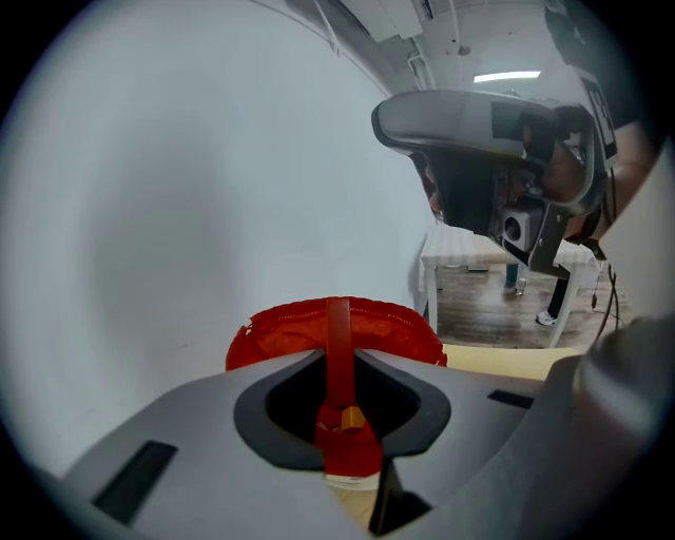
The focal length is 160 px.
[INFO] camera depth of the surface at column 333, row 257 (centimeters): 43.5
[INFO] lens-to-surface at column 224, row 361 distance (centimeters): 21.5
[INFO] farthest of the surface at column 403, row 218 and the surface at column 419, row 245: surface at column 419, row 245
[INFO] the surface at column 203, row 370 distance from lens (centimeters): 18.5
